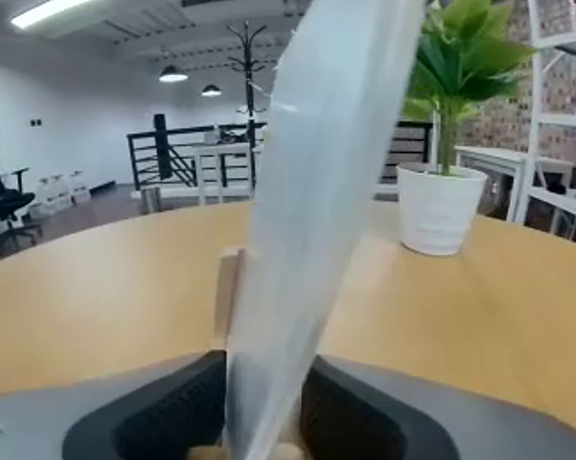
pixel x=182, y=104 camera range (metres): 4.55
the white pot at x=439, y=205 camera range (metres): 0.27
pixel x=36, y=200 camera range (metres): 2.86
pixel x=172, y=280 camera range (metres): 0.26
